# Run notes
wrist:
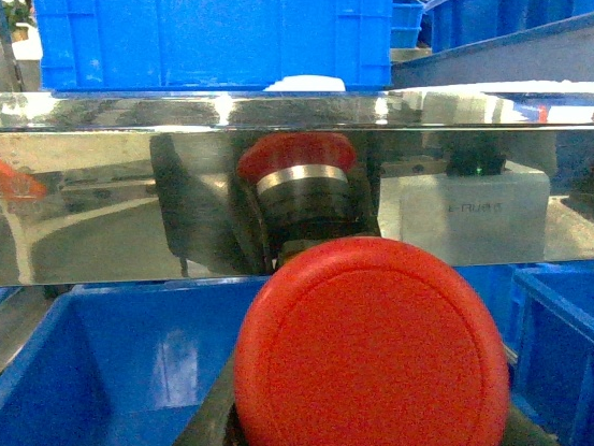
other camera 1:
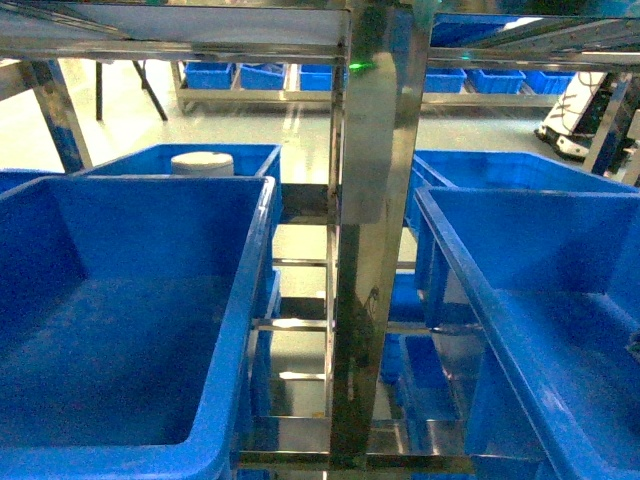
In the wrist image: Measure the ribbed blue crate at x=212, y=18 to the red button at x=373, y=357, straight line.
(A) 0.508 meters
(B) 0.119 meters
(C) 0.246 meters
A

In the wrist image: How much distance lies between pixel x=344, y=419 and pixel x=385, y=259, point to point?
0.023 meters

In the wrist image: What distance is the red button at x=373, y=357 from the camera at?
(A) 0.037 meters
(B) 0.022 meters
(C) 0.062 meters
C

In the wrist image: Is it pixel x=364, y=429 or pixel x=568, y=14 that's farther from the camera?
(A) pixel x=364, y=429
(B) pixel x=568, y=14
B

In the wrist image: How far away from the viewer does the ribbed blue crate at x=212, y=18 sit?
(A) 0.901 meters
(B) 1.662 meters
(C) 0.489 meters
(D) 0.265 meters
C

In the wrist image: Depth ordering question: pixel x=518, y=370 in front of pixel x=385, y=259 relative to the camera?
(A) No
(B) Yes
A

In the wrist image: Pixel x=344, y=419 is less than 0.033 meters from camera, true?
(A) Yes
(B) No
B

